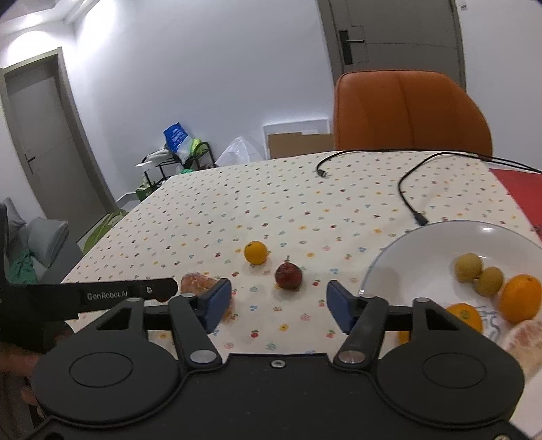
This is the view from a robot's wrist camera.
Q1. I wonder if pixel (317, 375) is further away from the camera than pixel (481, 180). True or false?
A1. False

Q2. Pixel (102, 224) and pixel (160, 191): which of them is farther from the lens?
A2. pixel (102, 224)

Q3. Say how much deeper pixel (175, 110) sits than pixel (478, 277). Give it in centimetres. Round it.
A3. 160

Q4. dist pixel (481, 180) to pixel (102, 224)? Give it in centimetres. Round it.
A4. 295

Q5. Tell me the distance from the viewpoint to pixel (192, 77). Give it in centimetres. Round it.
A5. 157

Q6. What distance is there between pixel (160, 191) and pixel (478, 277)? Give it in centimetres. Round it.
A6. 59

